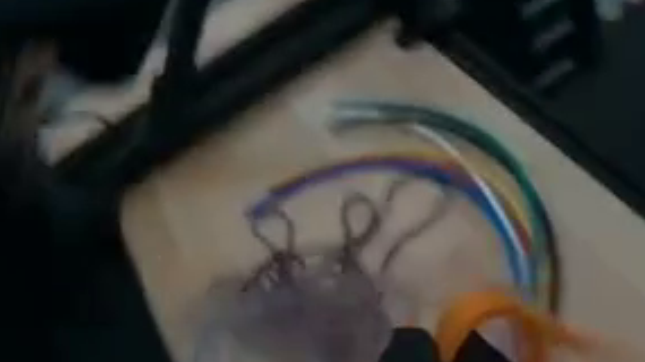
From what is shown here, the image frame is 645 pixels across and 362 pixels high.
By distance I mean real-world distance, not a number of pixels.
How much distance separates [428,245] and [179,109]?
10.51 inches

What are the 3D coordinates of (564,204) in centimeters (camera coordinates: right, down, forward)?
(14.6, 1.4, 43.2)

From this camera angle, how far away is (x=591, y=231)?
16.16 inches

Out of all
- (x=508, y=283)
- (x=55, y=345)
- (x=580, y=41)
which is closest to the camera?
(x=55, y=345)

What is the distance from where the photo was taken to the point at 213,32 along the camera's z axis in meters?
0.726

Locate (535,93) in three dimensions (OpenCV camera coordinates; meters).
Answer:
(0.149, -0.061, 0.507)

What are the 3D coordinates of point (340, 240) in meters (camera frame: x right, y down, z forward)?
(0.013, 0.040, 0.487)

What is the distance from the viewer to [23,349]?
0.160 meters

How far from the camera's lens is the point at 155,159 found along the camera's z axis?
63.0 centimetres

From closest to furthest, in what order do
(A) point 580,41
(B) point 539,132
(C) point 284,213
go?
(B) point 539,132 → (C) point 284,213 → (A) point 580,41

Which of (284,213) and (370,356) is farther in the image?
(284,213)

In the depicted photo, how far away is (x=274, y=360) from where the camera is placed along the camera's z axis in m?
0.441

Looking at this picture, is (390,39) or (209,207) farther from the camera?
(390,39)

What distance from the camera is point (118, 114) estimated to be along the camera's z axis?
0.668 m

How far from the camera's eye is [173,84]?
0.599 m

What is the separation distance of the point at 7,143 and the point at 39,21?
0.102 feet

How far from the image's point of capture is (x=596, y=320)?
37.3 cm

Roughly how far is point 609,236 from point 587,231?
1.3 centimetres

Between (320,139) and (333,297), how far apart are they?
0.154 metres

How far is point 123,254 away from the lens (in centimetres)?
18.4

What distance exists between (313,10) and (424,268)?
0.307 m

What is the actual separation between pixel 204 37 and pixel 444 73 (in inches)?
10.68

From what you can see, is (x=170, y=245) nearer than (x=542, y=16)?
Yes
